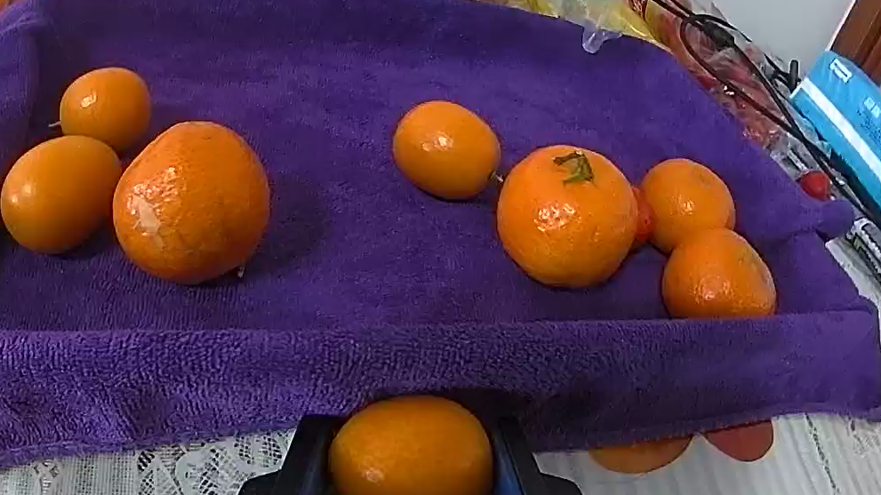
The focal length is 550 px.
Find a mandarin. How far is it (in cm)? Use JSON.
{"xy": [410, 472], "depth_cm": 9.7}
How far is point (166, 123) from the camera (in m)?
0.187
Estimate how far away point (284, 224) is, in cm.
16.5
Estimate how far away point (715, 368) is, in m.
0.132
